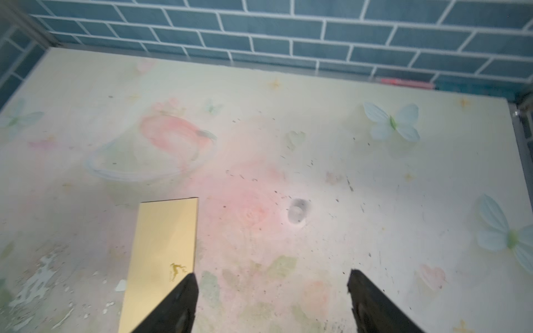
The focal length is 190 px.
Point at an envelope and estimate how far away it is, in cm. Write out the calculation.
Position in the image: (161, 253)
Opposite edges: (130, 260), (193, 271)
Apparent span = sqrt((193 - 130)^2 + (271 - 260)^2) = 64 px
Real span ≈ 11.3 cm
Distance from the camera = focal length * real span / apparent span = 190 * 11.3 / 64 = 33.5 cm
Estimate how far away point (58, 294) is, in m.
0.310
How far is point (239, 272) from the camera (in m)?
0.301
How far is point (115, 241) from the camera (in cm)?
33.2
